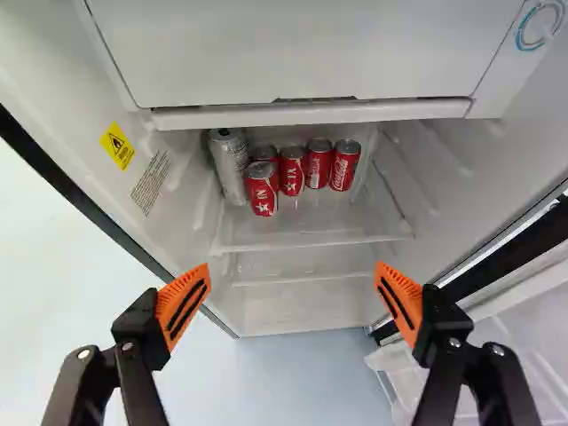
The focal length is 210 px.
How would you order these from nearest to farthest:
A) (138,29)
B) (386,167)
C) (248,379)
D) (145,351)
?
(145,351)
(138,29)
(386,167)
(248,379)

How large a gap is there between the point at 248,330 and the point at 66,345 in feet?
1.876

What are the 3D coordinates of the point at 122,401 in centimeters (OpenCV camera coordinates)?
(-6.8, 7.2, 8.1)

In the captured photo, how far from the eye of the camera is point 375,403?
1.819 feet

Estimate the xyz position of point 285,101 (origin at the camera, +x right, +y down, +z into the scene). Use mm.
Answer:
(-7, -124, 217)

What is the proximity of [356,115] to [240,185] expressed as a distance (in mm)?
260

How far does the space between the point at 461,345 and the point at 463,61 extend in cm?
23.4

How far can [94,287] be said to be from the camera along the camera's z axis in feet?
2.413

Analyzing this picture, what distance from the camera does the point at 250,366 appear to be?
601 mm

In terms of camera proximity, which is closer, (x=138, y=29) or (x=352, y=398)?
(x=138, y=29)

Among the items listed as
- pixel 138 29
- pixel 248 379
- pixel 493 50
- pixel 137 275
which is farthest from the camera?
pixel 137 275

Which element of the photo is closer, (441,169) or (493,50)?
(493,50)

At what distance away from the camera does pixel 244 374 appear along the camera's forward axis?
1.934 ft

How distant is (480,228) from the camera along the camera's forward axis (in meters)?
0.274

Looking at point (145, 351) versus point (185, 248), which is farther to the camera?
point (185, 248)

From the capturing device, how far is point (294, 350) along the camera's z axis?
0.628 m

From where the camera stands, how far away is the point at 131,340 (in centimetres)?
10.3

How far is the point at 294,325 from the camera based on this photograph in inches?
24.39

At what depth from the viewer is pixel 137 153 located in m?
0.206

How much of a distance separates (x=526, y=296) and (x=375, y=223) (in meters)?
0.366

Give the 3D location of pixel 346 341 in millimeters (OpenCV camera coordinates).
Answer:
(165, 367, 645)

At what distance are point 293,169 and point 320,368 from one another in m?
0.562

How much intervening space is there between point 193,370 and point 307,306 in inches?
14.48
